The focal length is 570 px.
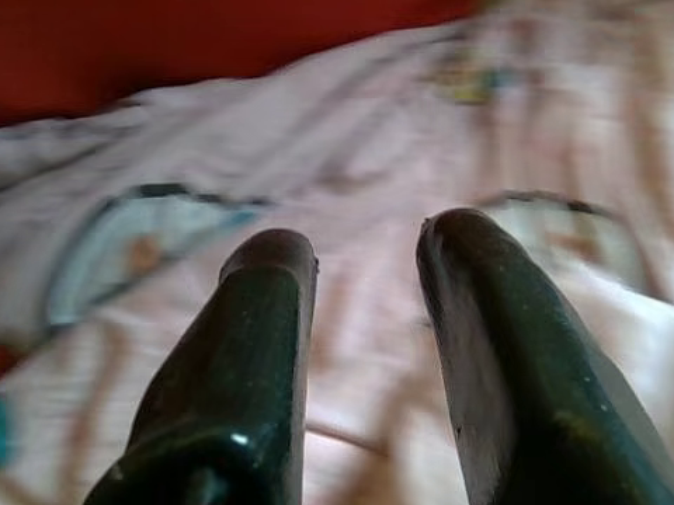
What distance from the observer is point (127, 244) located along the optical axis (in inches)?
15.93

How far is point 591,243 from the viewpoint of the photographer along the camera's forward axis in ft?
1.385

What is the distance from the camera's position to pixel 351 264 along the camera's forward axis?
0.422 m

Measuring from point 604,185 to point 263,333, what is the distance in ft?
1.516

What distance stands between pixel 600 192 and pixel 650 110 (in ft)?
0.420

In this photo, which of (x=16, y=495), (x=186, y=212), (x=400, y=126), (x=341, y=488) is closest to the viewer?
(x=341, y=488)

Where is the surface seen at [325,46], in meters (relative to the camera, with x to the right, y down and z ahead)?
(-0.012, -0.200, 0.547)

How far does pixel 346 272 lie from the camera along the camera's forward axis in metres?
0.418

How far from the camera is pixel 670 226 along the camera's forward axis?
0.416 meters

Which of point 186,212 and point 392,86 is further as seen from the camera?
point 392,86

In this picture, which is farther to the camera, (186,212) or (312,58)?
(312,58)

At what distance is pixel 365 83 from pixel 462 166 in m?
0.124

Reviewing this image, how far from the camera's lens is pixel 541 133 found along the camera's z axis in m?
0.501

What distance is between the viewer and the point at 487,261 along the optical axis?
7.5cm

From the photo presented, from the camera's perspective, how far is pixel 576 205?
450 mm

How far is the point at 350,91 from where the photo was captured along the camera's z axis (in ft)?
1.691

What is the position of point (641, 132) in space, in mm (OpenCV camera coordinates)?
(276, -109, 496)

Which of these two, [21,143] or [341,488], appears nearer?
[341,488]

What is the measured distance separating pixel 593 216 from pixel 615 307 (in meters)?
0.157

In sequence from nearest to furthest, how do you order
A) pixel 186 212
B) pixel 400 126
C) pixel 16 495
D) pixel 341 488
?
pixel 341 488
pixel 16 495
pixel 186 212
pixel 400 126

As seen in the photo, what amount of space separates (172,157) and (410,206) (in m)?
0.190

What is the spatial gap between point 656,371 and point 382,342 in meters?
0.160

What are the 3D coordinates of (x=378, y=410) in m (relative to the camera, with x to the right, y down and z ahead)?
(0.022, 0.087, 0.309)
